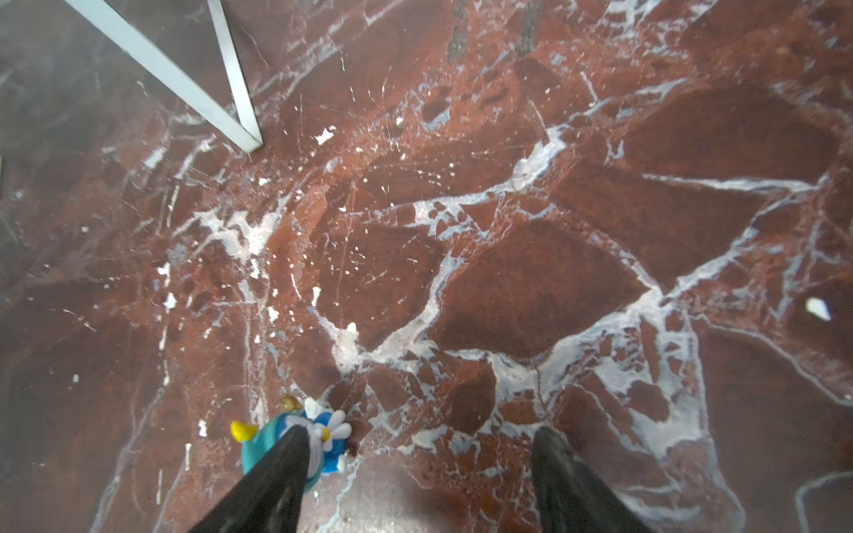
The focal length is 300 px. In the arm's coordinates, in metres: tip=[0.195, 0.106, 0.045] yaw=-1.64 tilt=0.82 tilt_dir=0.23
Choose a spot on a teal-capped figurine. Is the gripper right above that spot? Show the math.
Teal-capped figurine: pixel (330, 431)
Spot straight below the gripper: (440, 419)
Gap right in the picture ≈ -0.050 m
Gap up in the picture ≈ -0.005 m
Picture right, in the arm's axes = (cos(yaw), sin(yaw)) = (cos(-1.64), sin(-1.64)) = (-0.069, -0.998)
Picture up, in the arm's axes = (-sin(yaw), cos(yaw)) = (0.998, -0.069)
Move = gap right * picture right + gap up * picture up = -0.050 * (-0.069, -0.998) + (-0.005) * (0.998, -0.069) = (-0.002, 0.050) m
New position = tip + move = (0.195, 0.106) + (-0.002, 0.050) = (0.193, 0.156) m
Distance to move = sqrt((-0.002)^2 + 0.050^2) = 0.050 m
Lined up (within 0.02 m)? 0.050 >= 0.02, so no
